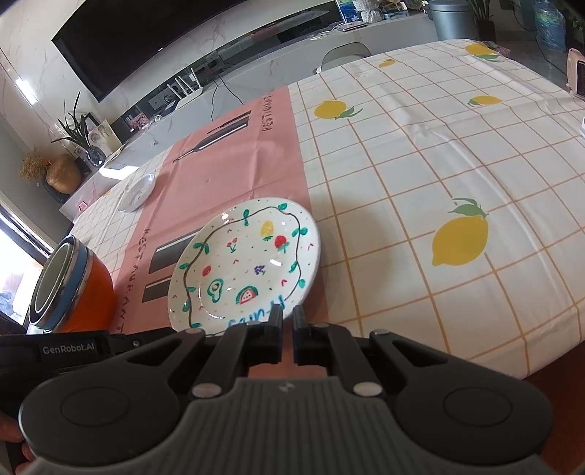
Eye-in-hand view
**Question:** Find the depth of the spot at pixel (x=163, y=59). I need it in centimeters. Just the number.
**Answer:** 128.1

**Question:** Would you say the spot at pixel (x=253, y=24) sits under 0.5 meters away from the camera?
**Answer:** no

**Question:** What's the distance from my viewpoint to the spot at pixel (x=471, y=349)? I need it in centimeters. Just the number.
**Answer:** 12.4

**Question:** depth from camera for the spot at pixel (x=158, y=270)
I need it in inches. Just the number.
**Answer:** 11.6

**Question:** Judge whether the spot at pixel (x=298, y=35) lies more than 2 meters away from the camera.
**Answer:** no

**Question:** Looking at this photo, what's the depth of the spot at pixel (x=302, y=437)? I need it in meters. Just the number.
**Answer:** 0.042

